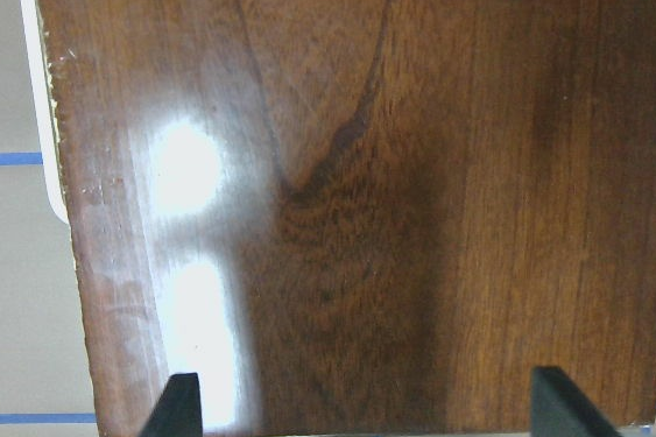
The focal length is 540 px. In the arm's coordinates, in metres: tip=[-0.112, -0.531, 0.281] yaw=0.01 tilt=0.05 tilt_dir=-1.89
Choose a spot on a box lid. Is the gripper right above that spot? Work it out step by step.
Box lid: at (352, 174)
Where the gripper would land: (352, 290)
Offset right in the image: about 0.001 m
Offset up in the image: about 0.052 m
Image right, in the arm's axes = (cos(yaw), sin(yaw)) = (cos(0.01), sin(0.01)) = (1.000, 0.010)
Image up, in the arm's axes = (-sin(yaw), cos(yaw)) = (-0.010, 1.000)
Move = offset right * image right + offset up * image up = 0.001 * (1.000, 0.010) + 0.052 * (-0.010, 1.000) = (0.000, 0.052) m
Goal = tip + move = (-0.112, -0.531) + (0.000, 0.052) = (-0.112, -0.479) m
Length of the move = sqrt(0.000^2 + 0.052^2) = 0.052 m
Lined up (within 0.02 m)? 0.052 >= 0.02, so no
